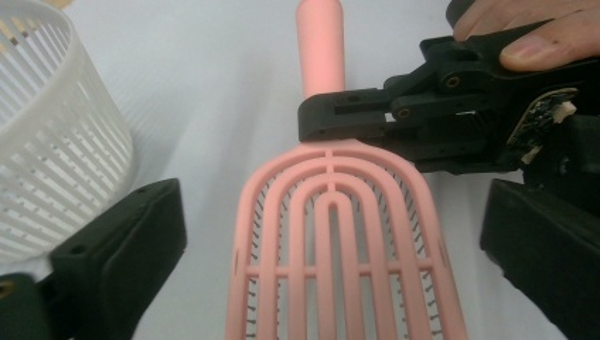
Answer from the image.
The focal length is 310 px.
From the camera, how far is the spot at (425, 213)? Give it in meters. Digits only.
0.116
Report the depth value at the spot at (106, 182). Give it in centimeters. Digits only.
19.9
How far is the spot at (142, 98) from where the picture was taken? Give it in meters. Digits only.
0.265
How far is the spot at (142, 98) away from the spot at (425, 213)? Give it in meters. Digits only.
0.250
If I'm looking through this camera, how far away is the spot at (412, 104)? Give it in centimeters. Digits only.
12.8
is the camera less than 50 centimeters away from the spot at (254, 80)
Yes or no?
Yes.
